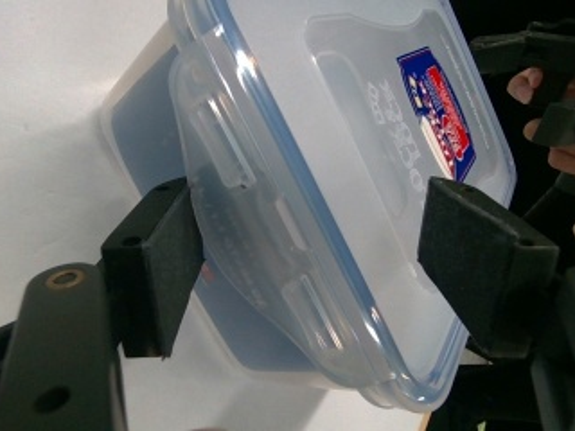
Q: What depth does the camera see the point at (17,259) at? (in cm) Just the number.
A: 10
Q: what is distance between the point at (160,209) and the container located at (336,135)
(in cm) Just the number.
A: 4
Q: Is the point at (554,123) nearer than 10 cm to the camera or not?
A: no
